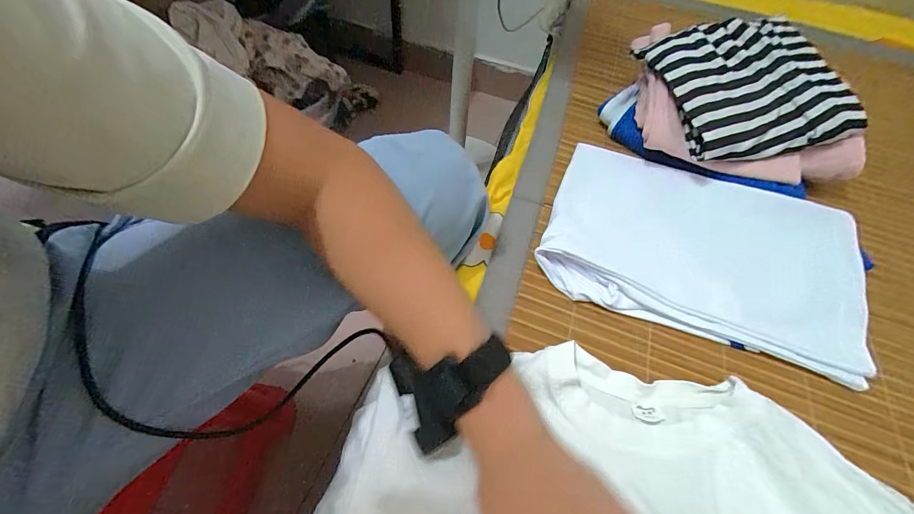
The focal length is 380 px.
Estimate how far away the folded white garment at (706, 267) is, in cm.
40.8
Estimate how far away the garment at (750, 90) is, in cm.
47.5
